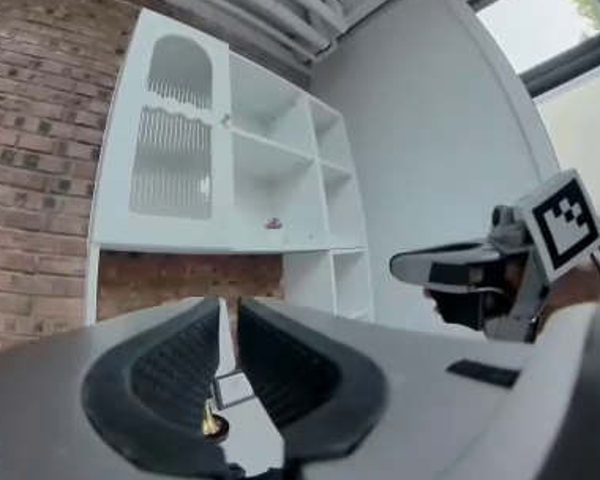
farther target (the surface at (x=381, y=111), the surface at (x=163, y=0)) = surface at (x=381, y=111)
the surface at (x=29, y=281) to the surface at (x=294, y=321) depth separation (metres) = 0.29
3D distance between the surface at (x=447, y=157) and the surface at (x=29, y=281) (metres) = 1.70
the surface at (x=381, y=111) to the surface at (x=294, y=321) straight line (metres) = 1.53
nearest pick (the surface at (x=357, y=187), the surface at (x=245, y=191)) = surface at (x=245, y=191)
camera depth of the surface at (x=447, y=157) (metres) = 1.12
